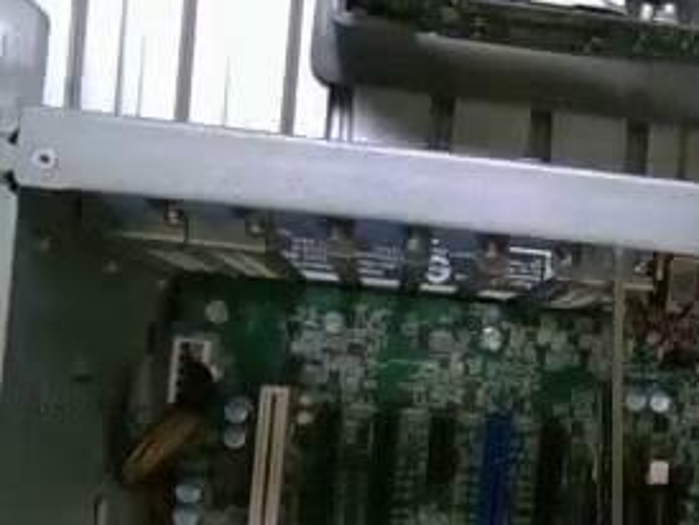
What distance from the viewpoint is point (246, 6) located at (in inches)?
16.01

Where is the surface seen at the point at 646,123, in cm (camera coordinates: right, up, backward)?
(11.9, 5.6, -39.9)

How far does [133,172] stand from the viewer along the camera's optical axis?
22.8 centimetres

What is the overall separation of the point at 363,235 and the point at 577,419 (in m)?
0.150

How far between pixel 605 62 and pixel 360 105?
0.098 metres

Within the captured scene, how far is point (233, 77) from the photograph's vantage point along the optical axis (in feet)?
1.324

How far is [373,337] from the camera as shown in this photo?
37.4 centimetres

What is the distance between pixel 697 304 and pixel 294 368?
150mm

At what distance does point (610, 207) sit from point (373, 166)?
54mm

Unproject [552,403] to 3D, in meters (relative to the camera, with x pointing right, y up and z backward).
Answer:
(0.076, -0.053, -0.369)

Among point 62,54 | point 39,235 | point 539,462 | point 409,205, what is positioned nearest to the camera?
point 409,205

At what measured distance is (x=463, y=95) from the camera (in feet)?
1.316

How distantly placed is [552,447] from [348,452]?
0.246 ft

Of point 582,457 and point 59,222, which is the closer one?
point 59,222

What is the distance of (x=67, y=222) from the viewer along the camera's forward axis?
265 mm

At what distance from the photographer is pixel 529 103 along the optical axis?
1.313 feet

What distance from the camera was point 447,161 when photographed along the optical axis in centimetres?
22.6

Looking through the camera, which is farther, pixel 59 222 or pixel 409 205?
pixel 59 222

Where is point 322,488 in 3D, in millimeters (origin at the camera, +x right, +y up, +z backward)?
(-9, -81, -363)

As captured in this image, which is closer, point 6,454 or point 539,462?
point 6,454

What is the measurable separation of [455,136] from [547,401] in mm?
110

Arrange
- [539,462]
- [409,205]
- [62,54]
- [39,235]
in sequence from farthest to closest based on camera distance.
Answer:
[62,54] → [539,462] → [39,235] → [409,205]

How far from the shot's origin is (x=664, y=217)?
22.4cm
